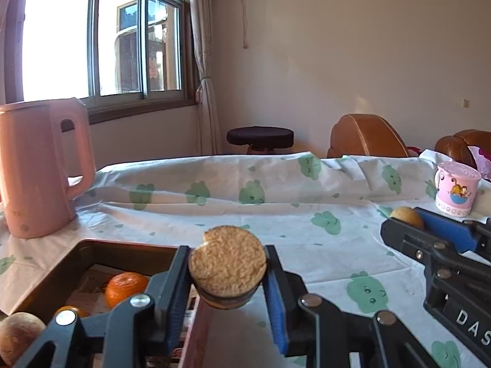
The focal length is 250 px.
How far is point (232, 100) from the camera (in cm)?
250.8
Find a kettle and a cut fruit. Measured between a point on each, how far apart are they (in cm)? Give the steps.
Kettle: pixel (35, 167), depth ≈ 30.8 cm
Cut fruit: pixel (228, 268), depth ≈ 9.8 cm
Difference in the image plane ≈ 30.2 cm
Depth difference = 30.8 - 9.8 = 21.0 cm
Total distance = √(difference in the image plane² + depth difference²) = √(30.2² + 21.0²) = 36.8 cm
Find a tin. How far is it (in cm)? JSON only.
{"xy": [117, 248], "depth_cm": 24.3}
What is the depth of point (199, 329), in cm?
15.6
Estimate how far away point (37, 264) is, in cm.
25.6
